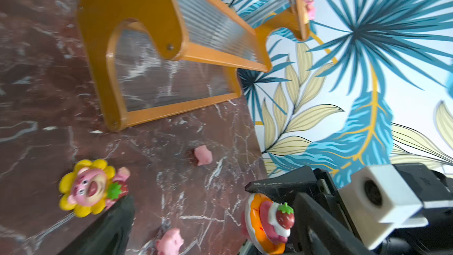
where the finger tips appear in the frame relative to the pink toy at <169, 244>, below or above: above
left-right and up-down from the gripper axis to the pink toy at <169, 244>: 6.4 cm left, 20.1 cm down
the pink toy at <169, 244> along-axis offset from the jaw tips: 7.8 cm
